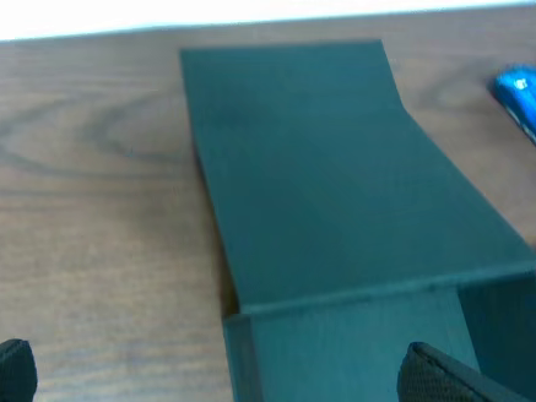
Operator check: the box at (380, 262) left or right of TCP?
right
How much reach is still needed along the approach axis to get level with the box at (380, 262) in inches? Leave out the unit.
5.6
